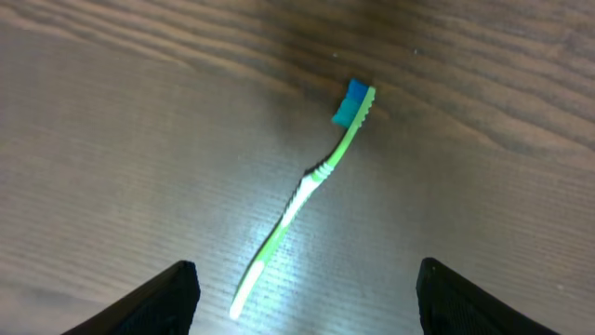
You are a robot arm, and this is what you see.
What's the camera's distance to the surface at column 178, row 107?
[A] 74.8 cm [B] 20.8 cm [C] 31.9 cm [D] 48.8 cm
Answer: [B]
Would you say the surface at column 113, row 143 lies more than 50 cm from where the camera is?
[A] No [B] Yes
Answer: [A]
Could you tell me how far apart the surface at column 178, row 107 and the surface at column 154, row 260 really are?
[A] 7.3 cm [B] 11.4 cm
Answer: [B]
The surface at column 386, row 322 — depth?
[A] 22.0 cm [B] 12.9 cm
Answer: [A]
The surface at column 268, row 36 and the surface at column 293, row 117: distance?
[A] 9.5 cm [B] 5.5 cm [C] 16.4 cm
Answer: [B]
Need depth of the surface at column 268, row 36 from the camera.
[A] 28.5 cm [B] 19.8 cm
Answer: [B]
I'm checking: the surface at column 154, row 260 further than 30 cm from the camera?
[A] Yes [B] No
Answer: [B]
